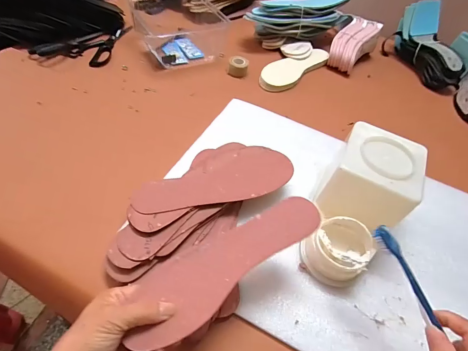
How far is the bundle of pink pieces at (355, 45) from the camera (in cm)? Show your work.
Edges: (364, 18), (342, 72)
True size: about 14.9 cm
Size in pixels = sqrt((364 - 342)^2 + (72 - 18)^2) = 58 px
Focal length: about 300 px
Depth = focal length * true size / size in pixels = 300 * 14.9 / 58 = 77.1 cm
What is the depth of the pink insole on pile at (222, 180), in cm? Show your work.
Edges: (130, 203), (292, 163)
True size: about 23.9 cm
Size in pixels = sqrt((292 - 130)^2 + (203 - 163)^2) = 167 px
Depth = focal length * true size / size in pixels = 300 * 23.9 / 167 = 42.9 cm
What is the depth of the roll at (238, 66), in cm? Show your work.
Edges: (238, 55), (238, 78)
True size: about 5.2 cm
Size in pixels = 78 - 55 = 23 px
Depth = focal length * true size / size in pixels = 300 * 5.2 / 23 = 67.8 cm
